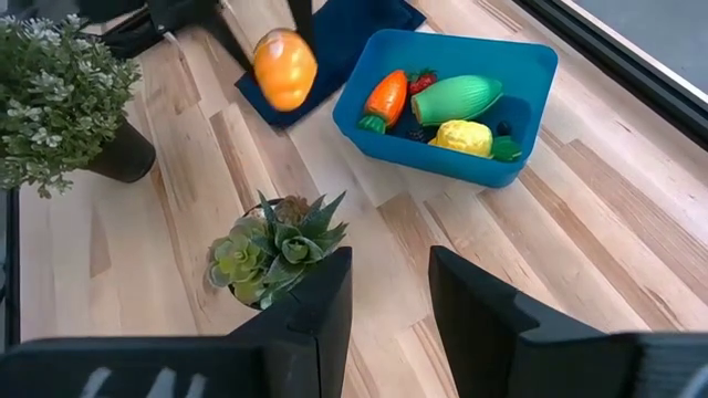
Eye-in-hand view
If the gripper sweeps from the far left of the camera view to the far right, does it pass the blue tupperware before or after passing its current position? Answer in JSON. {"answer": "after"}
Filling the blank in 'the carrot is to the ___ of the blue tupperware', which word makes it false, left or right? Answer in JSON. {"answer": "right"}
